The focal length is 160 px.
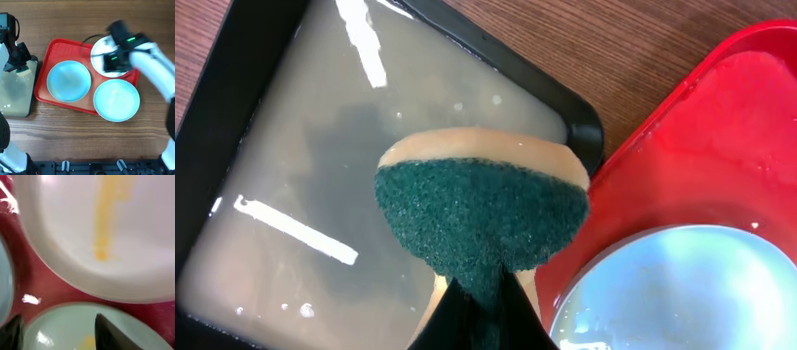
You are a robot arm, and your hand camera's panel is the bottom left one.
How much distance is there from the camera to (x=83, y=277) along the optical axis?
0.172 meters

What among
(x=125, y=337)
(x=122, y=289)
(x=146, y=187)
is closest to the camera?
(x=125, y=337)

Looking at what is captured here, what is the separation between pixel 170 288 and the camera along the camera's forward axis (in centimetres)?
16.9

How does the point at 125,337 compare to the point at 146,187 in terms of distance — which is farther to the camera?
the point at 146,187

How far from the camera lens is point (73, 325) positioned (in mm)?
191

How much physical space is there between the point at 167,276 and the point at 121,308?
54mm

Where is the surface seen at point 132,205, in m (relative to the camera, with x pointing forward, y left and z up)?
(0.151, -0.039, 0.050)

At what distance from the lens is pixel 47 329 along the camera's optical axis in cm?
19.6

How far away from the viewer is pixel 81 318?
0.614 feet

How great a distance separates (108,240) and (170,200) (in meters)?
0.060

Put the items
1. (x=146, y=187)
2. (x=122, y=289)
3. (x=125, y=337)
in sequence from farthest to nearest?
(x=122, y=289) > (x=146, y=187) > (x=125, y=337)

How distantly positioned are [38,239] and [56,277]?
0.152ft

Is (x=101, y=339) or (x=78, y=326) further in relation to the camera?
(x=78, y=326)

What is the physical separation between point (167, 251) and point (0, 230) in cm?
17.2

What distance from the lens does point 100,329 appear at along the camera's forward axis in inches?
3.30

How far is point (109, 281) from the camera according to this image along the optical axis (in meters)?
0.172

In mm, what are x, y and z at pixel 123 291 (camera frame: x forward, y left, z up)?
(174, -36, -30)

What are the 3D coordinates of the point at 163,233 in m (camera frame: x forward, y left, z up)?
(0.155, -0.066, 0.025)

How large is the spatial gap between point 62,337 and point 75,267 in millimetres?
95

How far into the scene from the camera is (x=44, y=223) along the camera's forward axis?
161 millimetres

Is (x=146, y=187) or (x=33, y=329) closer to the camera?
(x=146, y=187)

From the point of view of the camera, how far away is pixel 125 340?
0.066 meters

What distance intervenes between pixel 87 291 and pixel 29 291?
2.73 inches
